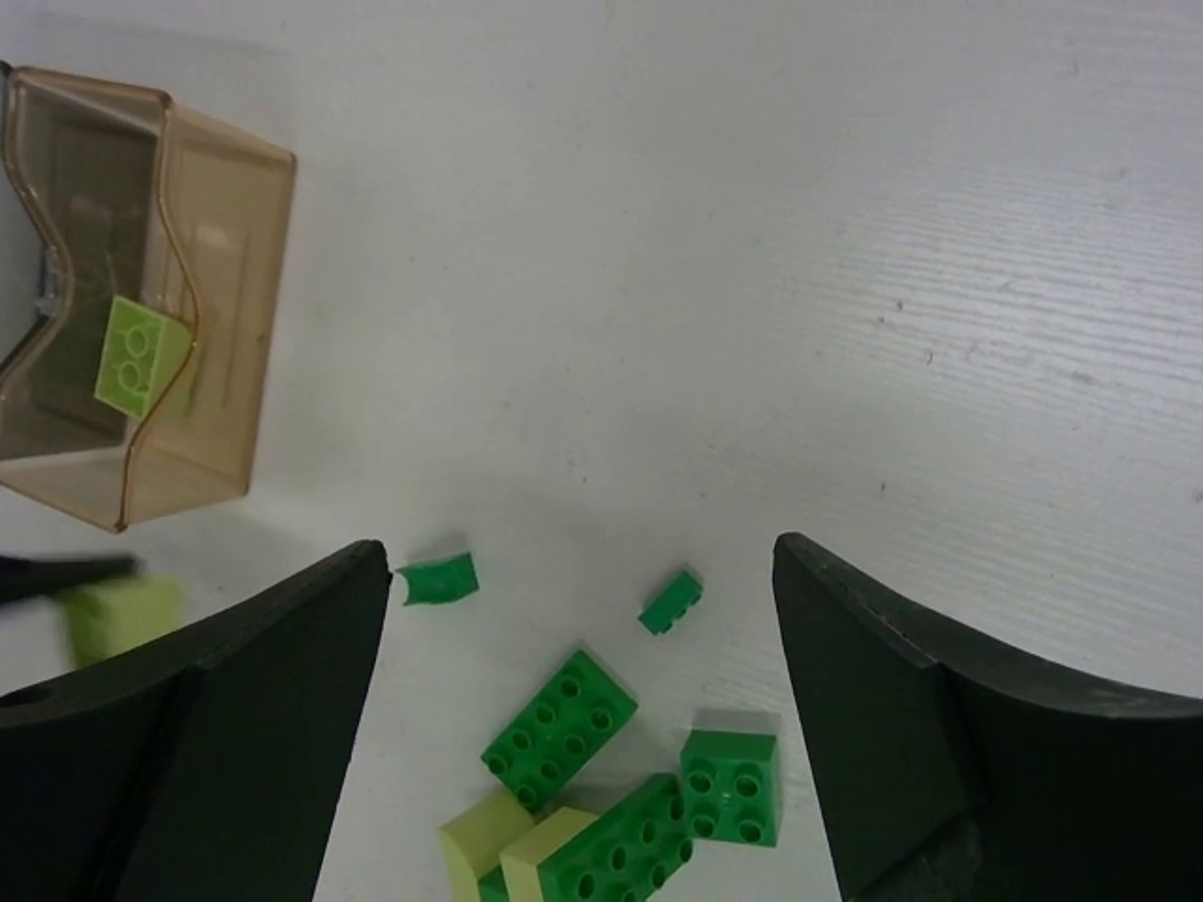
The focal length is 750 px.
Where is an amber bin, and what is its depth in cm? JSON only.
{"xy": [98, 151], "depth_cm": 30.3}
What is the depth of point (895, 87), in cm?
22.9
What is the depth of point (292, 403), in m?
0.321
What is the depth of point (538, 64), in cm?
26.7
